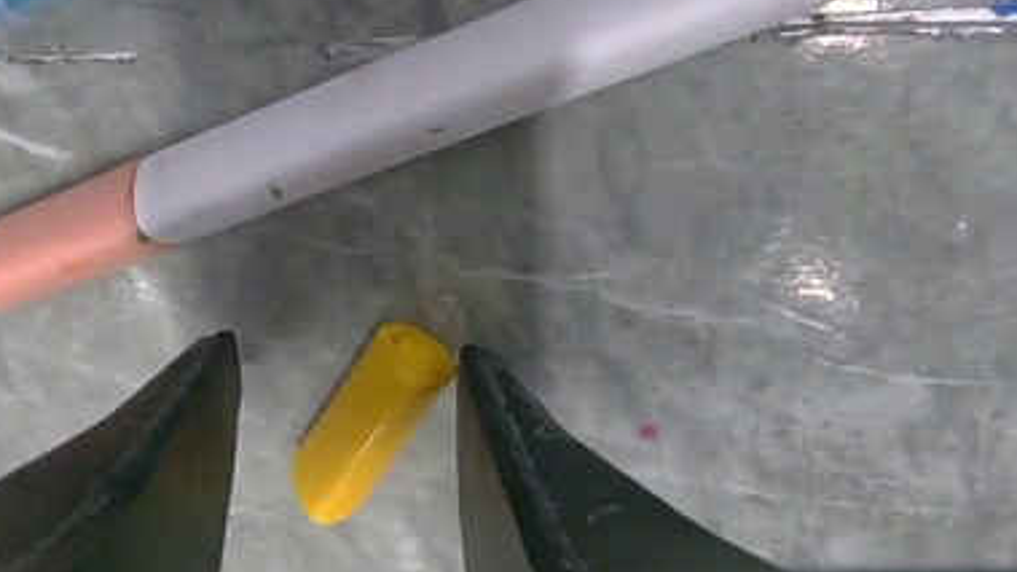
Question: Swiping on a touchscreen showing this image from the yellow cap near column 403, row 369 straight over to the salmon-pink pen cap near column 68, row 237, would the swipe go right or left?
Answer: left

Question: Looking from the camera, on which side of the yellow cap near column 403, row 369 would you fail to find the salmon-pink pen cap near column 68, row 237, right or left?
Answer: right

Question: Measuring distance in pixels from the image's bottom edge, which of the yellow cap near column 403, row 369 or the salmon-pink pen cap near column 68, row 237 is closer?
Answer: the yellow cap

